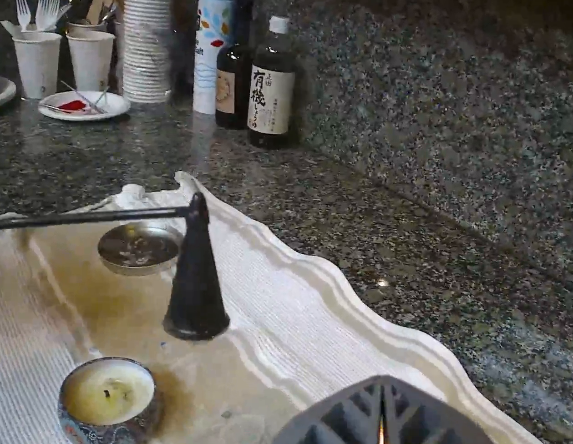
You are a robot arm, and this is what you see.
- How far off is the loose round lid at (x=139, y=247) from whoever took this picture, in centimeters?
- It's about 47.3 centimeters away.
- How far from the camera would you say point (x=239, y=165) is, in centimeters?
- The camera is 69.7 centimeters from point (x=239, y=165).
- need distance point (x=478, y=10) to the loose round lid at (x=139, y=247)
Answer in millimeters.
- About 481 millimeters.
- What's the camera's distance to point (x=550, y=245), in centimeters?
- About 51.2 centimeters.
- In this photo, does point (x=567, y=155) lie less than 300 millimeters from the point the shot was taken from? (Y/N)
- N.
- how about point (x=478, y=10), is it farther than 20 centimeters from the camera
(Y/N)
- Y.
